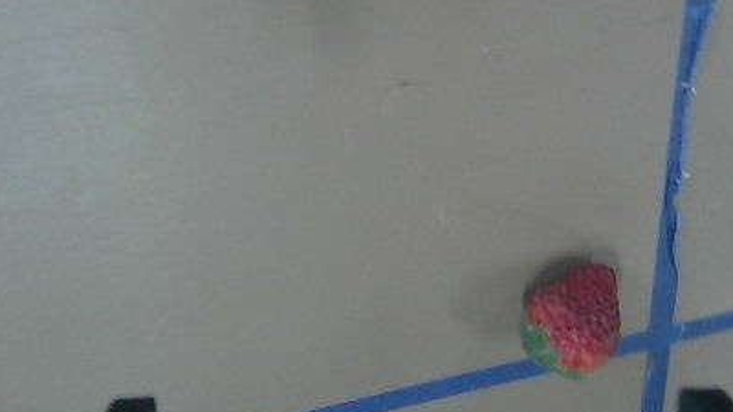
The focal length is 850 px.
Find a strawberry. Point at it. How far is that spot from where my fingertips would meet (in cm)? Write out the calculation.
Where the fingertips would meet: pixel (412, 411), depth ≈ 16.0 cm
Strawberry: pixel (570, 323), depth ≈ 27.3 cm
Ahead = object depth - fingertip depth = 27.3 - 16.0 = 11.3 cm
Right of the fingertips ≈ 5.9 cm
Down from the fingertips ≈ 1.2 cm
Total distance = √(ahead² + right² + down²) = √(11.3² + 5.9² + 1.2²) = 12.8 cm
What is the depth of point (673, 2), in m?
0.252
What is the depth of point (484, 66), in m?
0.250
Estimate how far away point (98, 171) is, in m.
0.241
